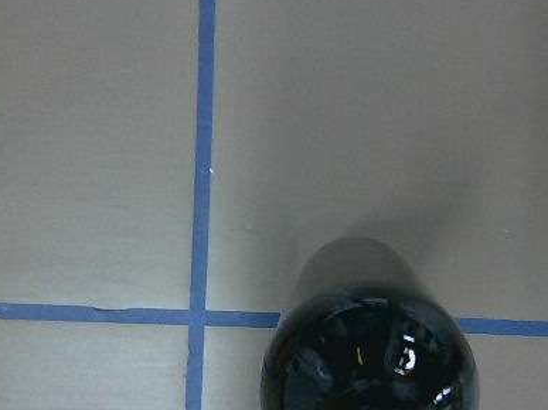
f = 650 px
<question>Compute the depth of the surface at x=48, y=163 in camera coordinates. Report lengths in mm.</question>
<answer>~420 millimeters</answer>
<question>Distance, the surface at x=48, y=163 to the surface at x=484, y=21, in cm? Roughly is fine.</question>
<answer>~29 centimeters</answer>
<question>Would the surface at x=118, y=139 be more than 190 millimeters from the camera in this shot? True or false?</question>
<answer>true</answer>
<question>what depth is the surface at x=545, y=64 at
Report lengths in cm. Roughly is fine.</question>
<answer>~41 centimeters</answer>
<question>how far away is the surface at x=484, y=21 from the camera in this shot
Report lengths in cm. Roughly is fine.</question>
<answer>~41 centimeters</answer>
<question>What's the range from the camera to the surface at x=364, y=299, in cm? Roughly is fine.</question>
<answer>~19 centimeters</answer>
